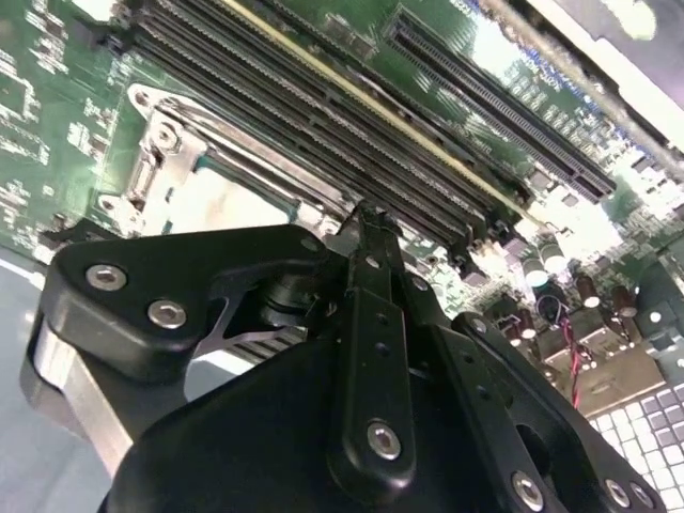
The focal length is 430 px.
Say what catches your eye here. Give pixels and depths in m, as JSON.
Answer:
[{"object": "cpu", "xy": [230, 197], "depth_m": 0.161}]

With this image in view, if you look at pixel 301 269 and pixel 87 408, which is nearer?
pixel 87 408

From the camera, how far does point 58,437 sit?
0.574 feet

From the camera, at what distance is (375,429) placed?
64 mm

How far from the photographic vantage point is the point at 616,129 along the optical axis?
134 millimetres

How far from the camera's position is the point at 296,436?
0.064 meters

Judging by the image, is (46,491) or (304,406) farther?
(46,491)

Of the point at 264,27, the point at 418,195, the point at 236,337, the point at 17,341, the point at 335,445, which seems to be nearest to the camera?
the point at 335,445

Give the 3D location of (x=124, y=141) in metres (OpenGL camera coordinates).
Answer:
(-0.082, 0.043, -0.160)

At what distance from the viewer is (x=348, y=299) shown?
0.096m

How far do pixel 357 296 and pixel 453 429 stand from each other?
3.3 cm

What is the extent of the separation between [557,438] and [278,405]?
63 mm

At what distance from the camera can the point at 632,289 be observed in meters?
0.172

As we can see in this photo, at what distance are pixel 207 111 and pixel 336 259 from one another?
72 millimetres

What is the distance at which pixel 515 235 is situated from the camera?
0.144 meters

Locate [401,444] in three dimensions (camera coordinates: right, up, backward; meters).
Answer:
(0.009, -0.029, -0.064)

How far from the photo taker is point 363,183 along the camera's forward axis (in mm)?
155

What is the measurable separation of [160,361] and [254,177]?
101mm
